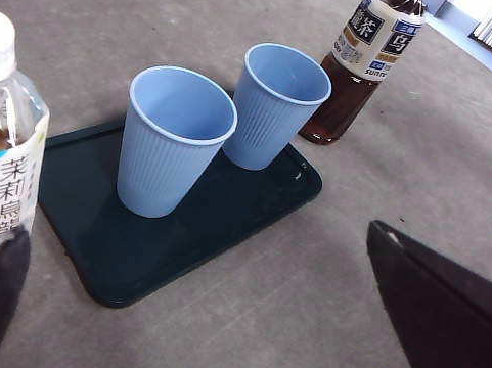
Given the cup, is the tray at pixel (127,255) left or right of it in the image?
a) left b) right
a

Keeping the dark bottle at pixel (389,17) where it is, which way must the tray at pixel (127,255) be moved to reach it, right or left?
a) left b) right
b

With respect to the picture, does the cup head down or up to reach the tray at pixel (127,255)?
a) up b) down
b

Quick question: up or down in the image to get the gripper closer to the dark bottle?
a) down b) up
b

